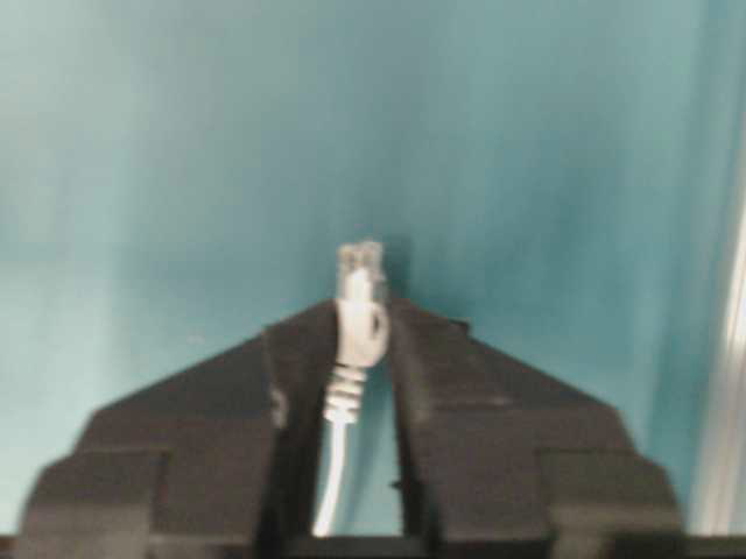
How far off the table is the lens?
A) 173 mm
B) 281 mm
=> A
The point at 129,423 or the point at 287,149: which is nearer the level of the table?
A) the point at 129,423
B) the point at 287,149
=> B
